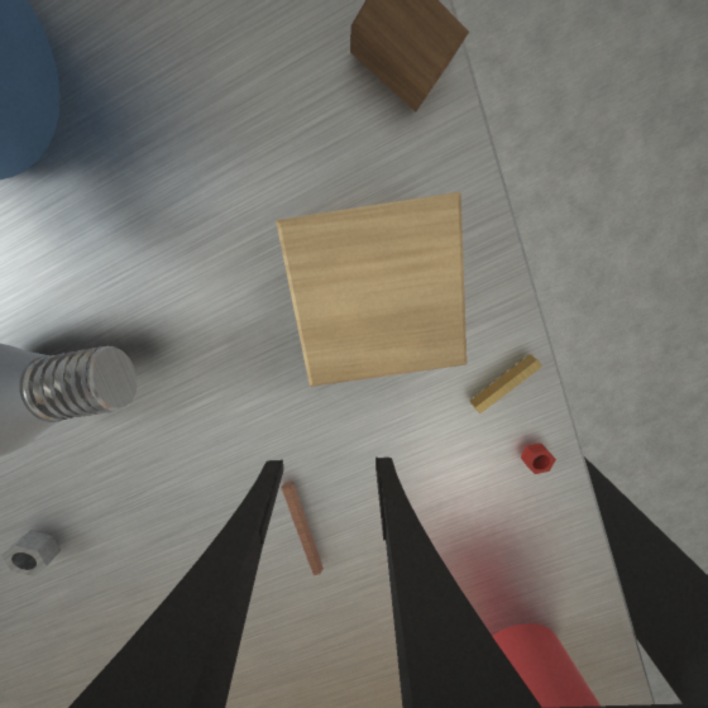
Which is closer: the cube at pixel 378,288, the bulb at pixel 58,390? the cube
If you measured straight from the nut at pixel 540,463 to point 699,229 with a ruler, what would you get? 106.2 cm
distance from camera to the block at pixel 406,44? 10.6 cm
